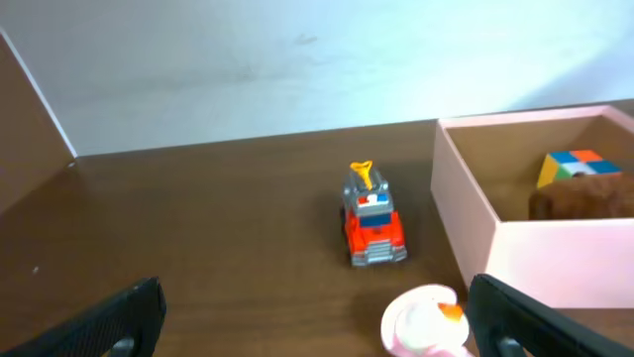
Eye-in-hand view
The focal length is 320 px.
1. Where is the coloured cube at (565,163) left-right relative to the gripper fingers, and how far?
27.4 centimetres right, more or less.
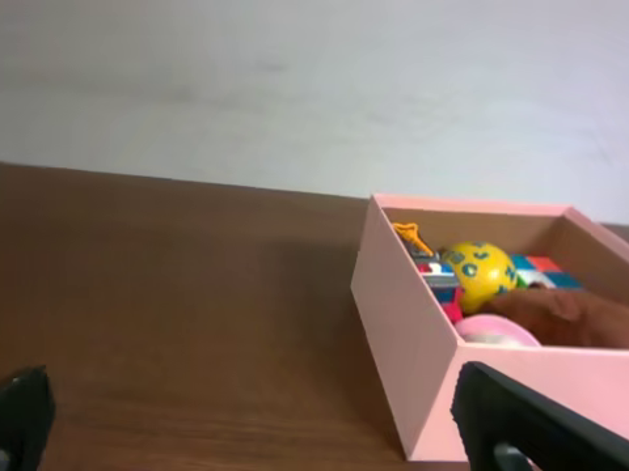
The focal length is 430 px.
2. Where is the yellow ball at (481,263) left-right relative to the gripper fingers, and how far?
18.9 centimetres right, more or less.
